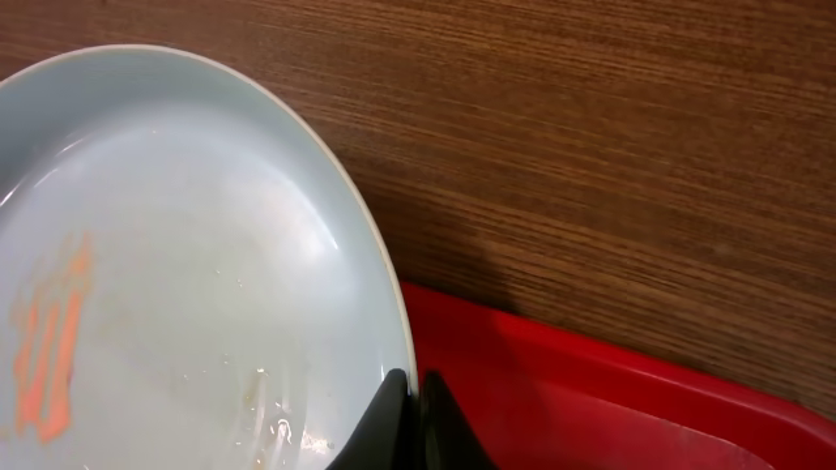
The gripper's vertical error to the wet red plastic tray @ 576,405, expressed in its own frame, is 2.4cm down.
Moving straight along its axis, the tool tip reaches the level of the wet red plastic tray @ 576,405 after 1.8cm.
